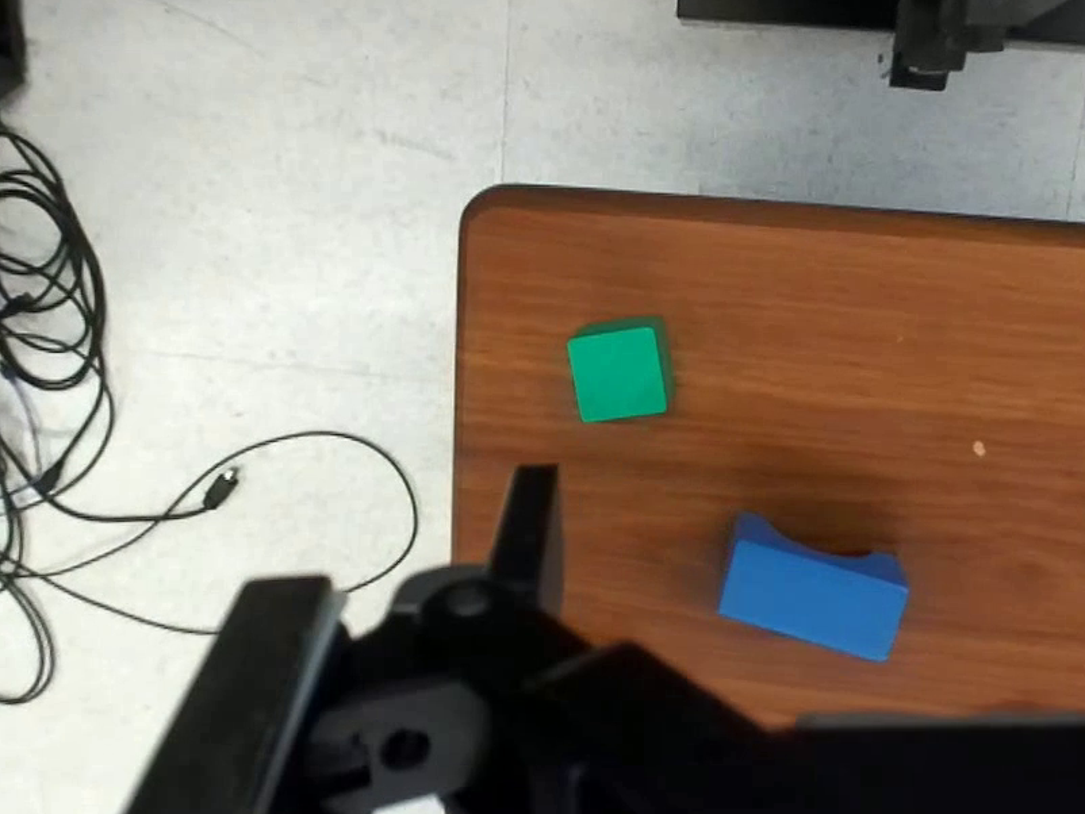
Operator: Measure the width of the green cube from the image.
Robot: ~3.1 cm.
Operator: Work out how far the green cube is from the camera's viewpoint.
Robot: ~30.8 cm.
